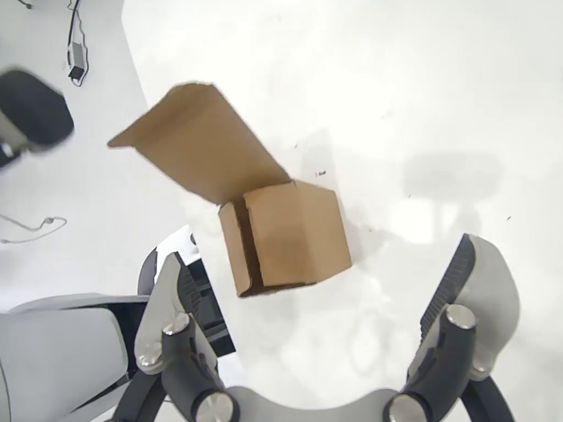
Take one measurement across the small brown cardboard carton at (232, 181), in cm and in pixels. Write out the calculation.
Physical size: about 14.5 cm
Endpoints: (161, 99), (319, 281)
Size in the image = sqrt((319 - 161)^2 + (281 - 99)^2) = 241 px
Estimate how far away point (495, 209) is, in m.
0.202
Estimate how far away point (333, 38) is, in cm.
25.0
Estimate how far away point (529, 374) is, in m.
0.197
